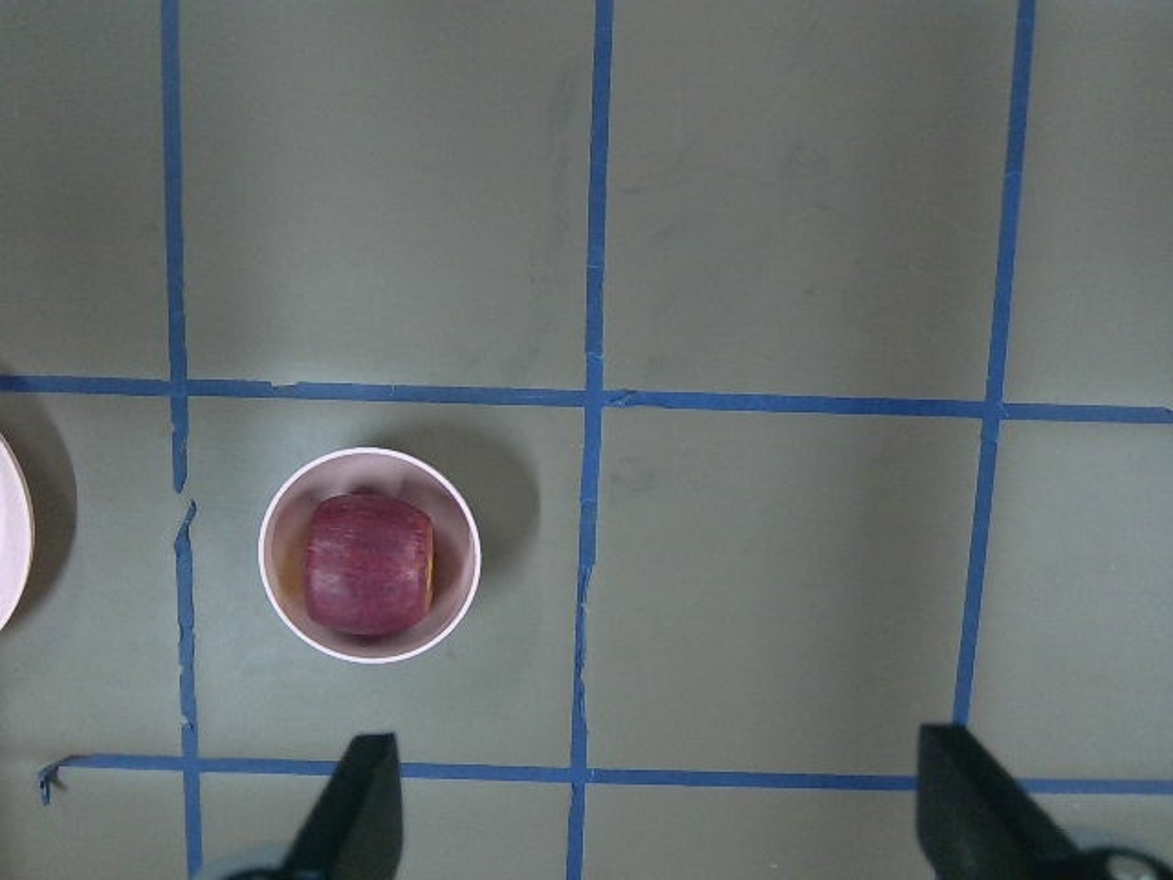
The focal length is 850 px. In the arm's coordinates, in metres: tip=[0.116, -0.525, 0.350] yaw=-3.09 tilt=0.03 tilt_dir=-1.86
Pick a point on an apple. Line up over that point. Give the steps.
Apple: pixel (367, 561)
Going straight down, the gripper lands at: (609, 494)
Error right in the picture: about -0.132 m
Error up in the picture: about -0.026 m
Picture right, in the arm's axes = (cos(yaw), sin(yaw)) = (cos(-3.09), sin(-3.09)) = (-0.999, -0.052)
Picture up, in the arm's axes = (-sin(yaw), cos(yaw)) = (0.052, -0.999)
Move = error right * picture right + error up * picture up = -0.132 * (-0.999, -0.052) + (-0.026) * (0.052, -0.999) = (0.131, 0.033) m
Goal = tip + move = (0.116, -0.525) + (0.131, 0.033) = (0.247, -0.492) m
Length of the move = sqrt(0.131^2 + 0.033^2) = 0.135 m
Lined up already (within 0.02 m)? 0.135 >= 0.02, so no
